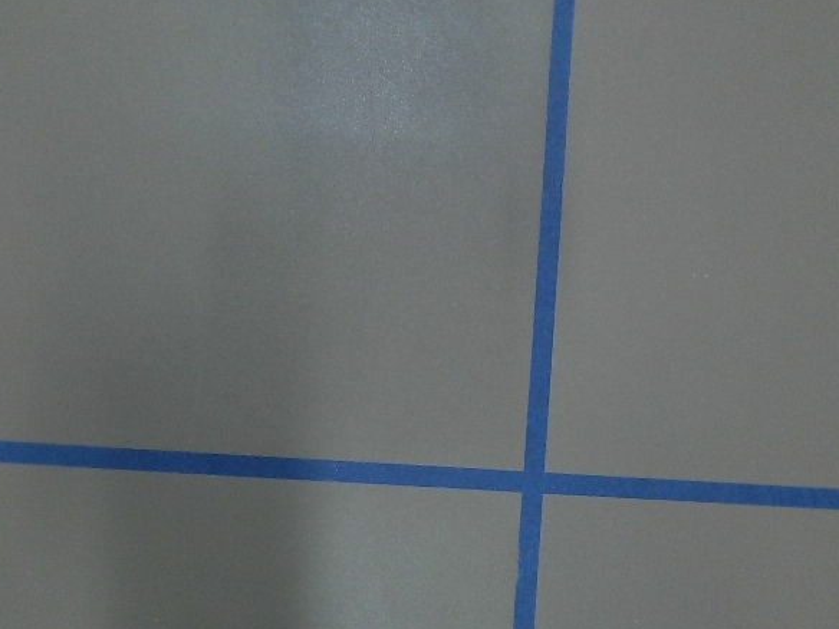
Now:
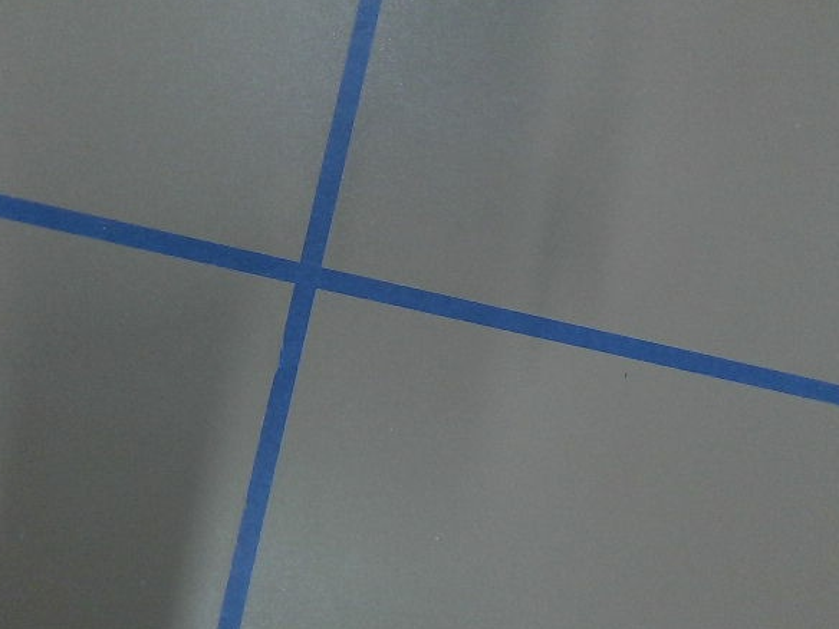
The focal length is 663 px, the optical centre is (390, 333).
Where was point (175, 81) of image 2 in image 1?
[380, 316]
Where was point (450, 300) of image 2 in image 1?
[675, 483]
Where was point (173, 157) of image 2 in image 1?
[389, 390]
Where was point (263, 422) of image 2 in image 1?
out of view
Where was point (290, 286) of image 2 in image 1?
[518, 496]
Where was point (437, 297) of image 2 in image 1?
[661, 483]
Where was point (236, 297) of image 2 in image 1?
[468, 515]
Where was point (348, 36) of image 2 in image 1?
[536, 242]
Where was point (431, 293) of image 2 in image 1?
[655, 480]
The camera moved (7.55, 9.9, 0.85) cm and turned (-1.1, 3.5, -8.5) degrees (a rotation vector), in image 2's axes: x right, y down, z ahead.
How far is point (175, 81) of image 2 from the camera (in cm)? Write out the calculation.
Same point in image 1: (380, 316)
Lens distortion: small
Corrected for the turn = (380, 316) rotated by (1.1, -3.5, 8.5) degrees = (343, 299)
Parallax in y = 299 − 81 = 218 px
Pixels from centre = 299 − 333 = -34 px
Depth = (focal length × move down − pixels from centre × move ahead) / parallax = (663 × 9.9 − (-34) × 0.85) / 218 = (6563.7 − (-28.9)) / 218 = 6592.6 / 218 = 30.2 cm
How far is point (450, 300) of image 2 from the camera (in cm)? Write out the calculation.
Same point in image 1: (675, 483)
Lens distortion: small
Corrected for the turn = (675, 483) rotated by (1.1, -3.5, 8.5) degrees = (604, 503)
Parallax in y = 503 − 300 = 203 px
Pixels from centre = 503 − 333 = 170 px
Depth = (focal length × move down − pixels from centre × move ahead) / parallax = (663 × 9.9 − 170 × 0.85) / 203 = (6563.7 − 144.5) / 203 = 6419.2 / 203 = 31.6 cm
